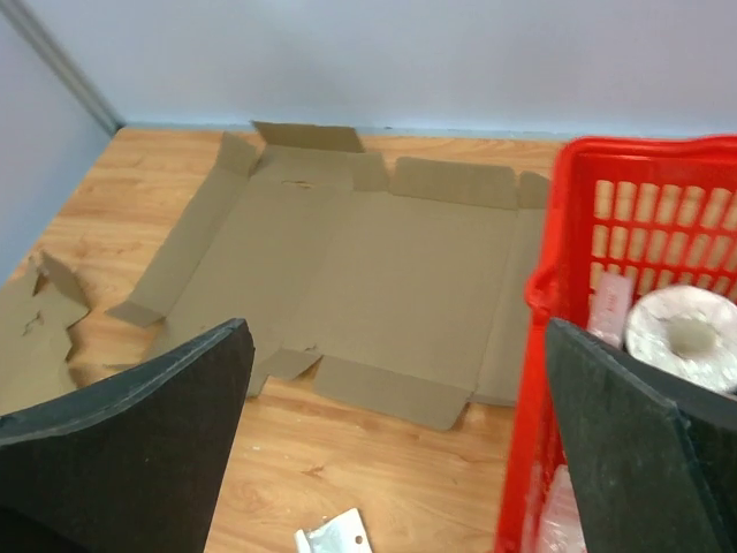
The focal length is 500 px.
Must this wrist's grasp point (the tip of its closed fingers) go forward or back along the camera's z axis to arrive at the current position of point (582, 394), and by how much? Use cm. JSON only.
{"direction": "back", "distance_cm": 3.5}

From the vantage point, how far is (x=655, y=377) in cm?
9.5

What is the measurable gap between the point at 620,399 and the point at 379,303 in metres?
0.513

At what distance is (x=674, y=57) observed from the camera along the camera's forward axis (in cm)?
56.9

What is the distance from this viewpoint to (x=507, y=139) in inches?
28.25

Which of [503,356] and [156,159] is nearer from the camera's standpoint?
[503,356]

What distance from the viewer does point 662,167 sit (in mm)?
345

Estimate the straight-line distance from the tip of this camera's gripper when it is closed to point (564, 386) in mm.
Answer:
55

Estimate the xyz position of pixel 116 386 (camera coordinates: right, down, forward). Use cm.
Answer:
(-4.7, 2.1, 9.6)

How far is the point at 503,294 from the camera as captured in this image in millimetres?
569

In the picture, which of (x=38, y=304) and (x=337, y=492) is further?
(x=38, y=304)

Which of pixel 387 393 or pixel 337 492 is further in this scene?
pixel 387 393

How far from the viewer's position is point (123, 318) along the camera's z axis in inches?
25.41

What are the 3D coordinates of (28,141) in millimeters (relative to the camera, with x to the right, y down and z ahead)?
(-574, -229, 861)

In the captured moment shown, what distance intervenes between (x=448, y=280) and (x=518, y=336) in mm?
112

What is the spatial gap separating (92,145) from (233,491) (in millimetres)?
757

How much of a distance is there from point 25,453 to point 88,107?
3.476ft

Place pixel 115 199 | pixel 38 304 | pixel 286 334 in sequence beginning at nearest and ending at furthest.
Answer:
pixel 286 334 → pixel 38 304 → pixel 115 199

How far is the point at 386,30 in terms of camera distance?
25.79 inches

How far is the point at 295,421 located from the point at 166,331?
0.232 meters

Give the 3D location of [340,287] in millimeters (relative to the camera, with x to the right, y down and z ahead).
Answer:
(-34, 14, 634)

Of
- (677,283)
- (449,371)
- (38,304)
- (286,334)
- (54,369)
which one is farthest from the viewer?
(38,304)

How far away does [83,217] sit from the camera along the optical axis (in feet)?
2.749

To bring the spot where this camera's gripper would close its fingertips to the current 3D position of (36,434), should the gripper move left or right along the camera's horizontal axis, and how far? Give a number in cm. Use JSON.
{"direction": "left", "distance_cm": 4.7}

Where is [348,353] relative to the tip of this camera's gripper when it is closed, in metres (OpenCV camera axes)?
(-0.025, 0.072, 0.431)

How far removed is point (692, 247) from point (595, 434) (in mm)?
402

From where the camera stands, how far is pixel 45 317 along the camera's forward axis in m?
0.735
